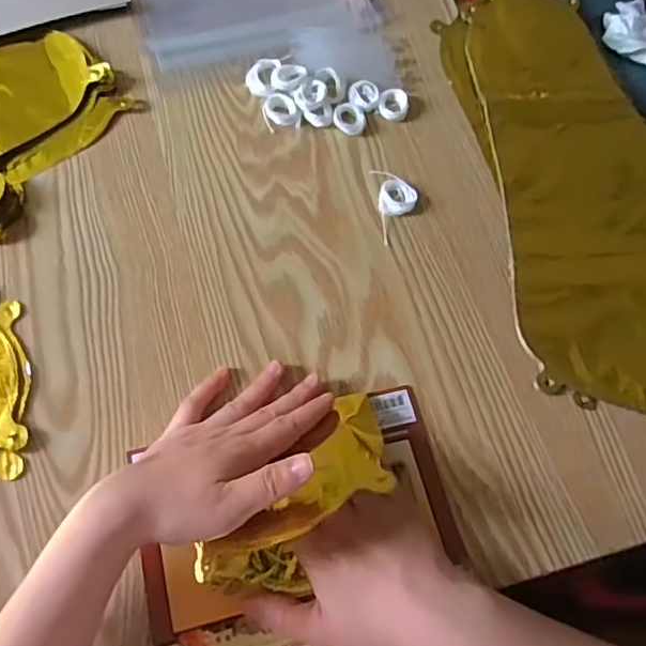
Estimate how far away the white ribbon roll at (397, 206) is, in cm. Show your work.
Edge pixels: (374, 170), (389, 245)
Actual size ≈ 5.8 cm
Size in the image = √((389 - 374)² + (245 - 170)²) = 76 px
Focal length ≈ 620 px
Distance = focal length · actual size / size in the image = 620 · 5.8 / 76 = 47.3 cm
